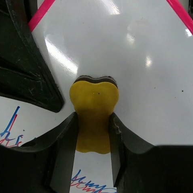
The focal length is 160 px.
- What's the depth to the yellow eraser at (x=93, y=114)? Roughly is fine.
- ~133mm.
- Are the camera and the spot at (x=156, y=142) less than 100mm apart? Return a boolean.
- False
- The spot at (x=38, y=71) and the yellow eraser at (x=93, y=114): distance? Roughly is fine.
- ~58mm.
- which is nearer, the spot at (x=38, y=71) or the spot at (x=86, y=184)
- The spot at (x=38, y=71).
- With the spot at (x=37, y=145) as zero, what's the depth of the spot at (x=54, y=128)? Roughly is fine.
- ~29mm.
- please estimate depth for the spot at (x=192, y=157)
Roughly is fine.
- ~32mm.
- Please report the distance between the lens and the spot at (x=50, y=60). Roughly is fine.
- ~136mm.
